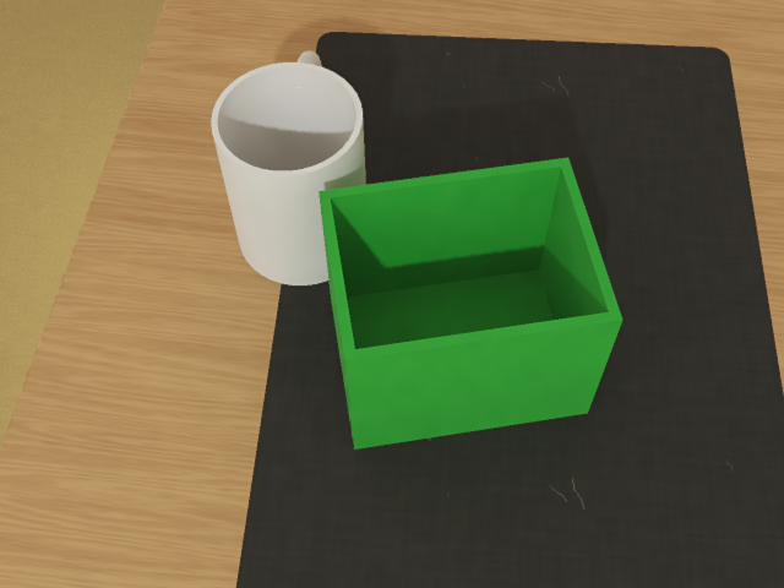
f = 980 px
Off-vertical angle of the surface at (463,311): 90 deg
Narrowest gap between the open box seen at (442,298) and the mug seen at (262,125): 1.0 cm
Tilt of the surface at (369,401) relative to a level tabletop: 90 deg
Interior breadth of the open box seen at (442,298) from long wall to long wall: 8.1 cm
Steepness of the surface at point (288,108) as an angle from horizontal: 90 deg
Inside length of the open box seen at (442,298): 11.0 cm
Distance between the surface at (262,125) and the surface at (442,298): 13.4 cm
